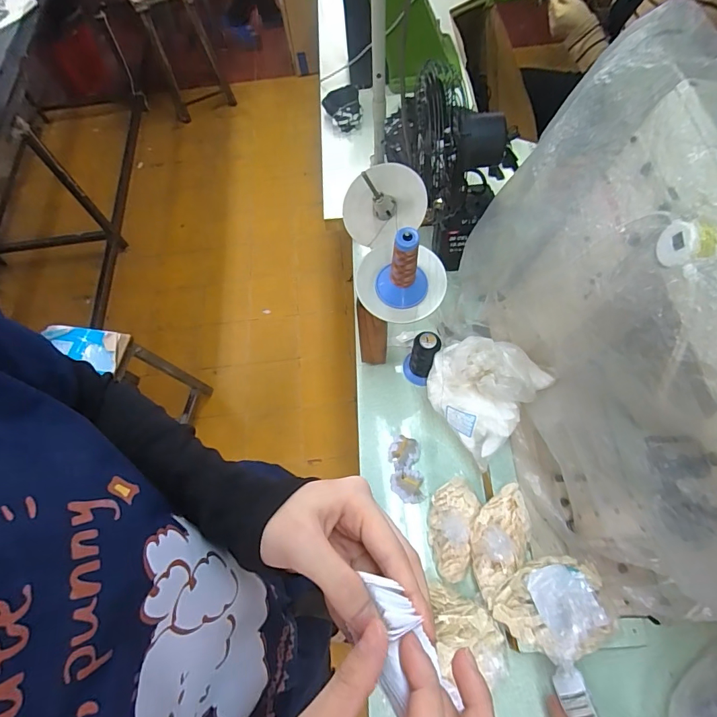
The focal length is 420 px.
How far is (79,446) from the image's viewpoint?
23.0 centimetres

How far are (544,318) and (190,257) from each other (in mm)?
1541

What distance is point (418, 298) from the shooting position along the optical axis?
579 millimetres

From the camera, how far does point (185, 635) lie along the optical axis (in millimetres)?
243

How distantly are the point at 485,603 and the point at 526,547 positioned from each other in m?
0.096

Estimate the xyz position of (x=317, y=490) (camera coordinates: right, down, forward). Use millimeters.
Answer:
(-24, 78, 249)

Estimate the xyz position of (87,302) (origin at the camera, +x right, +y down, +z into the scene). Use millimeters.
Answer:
(-1065, -221, 1654)

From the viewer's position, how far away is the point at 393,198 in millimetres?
620

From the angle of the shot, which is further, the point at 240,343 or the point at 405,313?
the point at 240,343

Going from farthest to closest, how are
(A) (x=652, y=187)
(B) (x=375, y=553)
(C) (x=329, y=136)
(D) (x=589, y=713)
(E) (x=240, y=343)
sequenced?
(E) (x=240, y=343)
(C) (x=329, y=136)
(D) (x=589, y=713)
(A) (x=652, y=187)
(B) (x=375, y=553)

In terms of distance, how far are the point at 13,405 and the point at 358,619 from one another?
204 millimetres

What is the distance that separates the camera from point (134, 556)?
217mm

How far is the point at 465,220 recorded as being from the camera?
0.711 m

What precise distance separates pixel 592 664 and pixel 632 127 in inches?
27.31

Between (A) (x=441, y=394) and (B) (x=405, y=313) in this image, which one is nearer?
(B) (x=405, y=313)

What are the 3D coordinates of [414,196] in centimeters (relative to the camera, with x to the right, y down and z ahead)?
(8.1, -23.3, 60.4)

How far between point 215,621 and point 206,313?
1.544 meters

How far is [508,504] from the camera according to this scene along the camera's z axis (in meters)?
0.588

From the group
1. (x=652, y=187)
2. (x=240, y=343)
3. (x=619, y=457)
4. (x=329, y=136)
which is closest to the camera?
(x=652, y=187)

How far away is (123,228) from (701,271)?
1937 mm

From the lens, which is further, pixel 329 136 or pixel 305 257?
pixel 305 257

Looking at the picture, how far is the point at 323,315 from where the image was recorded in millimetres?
1655

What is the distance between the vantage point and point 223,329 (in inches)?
64.94
